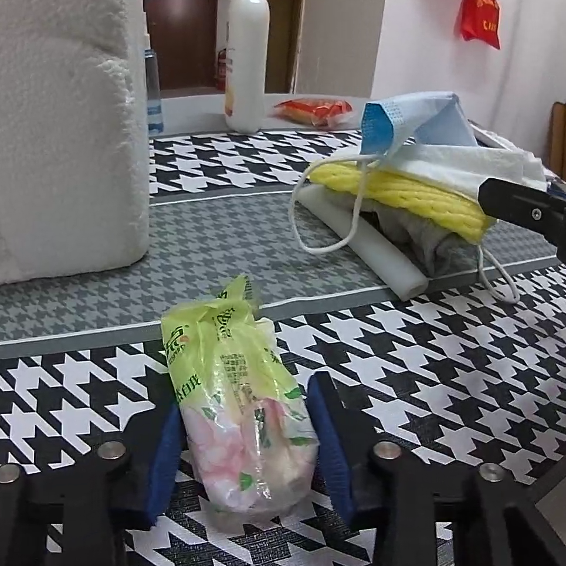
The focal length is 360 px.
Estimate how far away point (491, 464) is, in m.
0.064
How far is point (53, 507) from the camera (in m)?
0.060
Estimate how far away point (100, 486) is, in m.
0.064
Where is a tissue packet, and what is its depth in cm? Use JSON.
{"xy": [245, 407], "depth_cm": 10.0}
